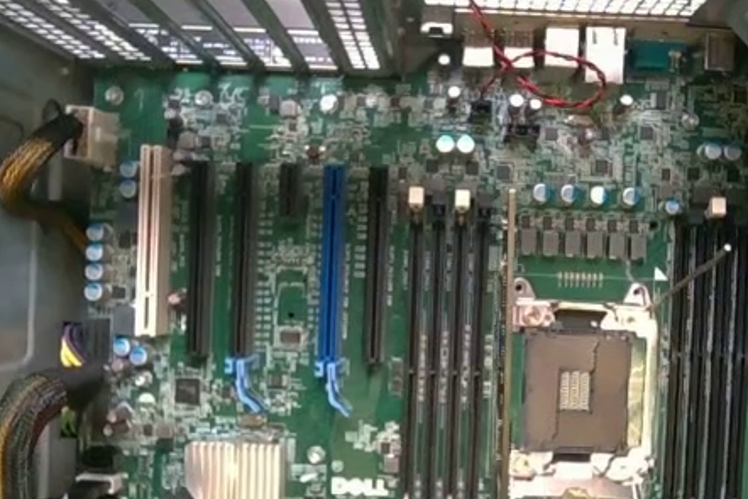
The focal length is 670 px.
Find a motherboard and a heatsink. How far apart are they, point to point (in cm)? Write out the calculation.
Motherboard: pixel (391, 305), depth ~ 31.6 cm
Heatsink: pixel (234, 477), depth ~ 30.9 cm
Offset across the image ~ 10.8 cm
Depth offset = 31.6 - 30.9 = 0.7 cm
Total distance = sqrt(offset across the image**2 + depth offset**2) = sqrt(10.8**2 + 0.7**2) = 10.8 cm
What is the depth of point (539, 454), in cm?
31.6
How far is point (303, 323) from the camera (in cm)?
31.6
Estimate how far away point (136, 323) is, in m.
0.31
